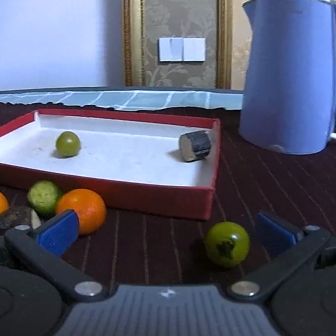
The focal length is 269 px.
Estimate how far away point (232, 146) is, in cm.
38.0
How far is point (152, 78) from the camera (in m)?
0.983
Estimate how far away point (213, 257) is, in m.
0.174
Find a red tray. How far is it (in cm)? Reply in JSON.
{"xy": [118, 191], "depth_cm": 23.0}
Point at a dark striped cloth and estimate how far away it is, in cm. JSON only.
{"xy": [301, 184], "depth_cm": 27.4}
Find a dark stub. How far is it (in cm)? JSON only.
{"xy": [194, 146], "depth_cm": 31.4}
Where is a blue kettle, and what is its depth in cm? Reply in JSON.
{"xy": [294, 73], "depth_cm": 32.2}
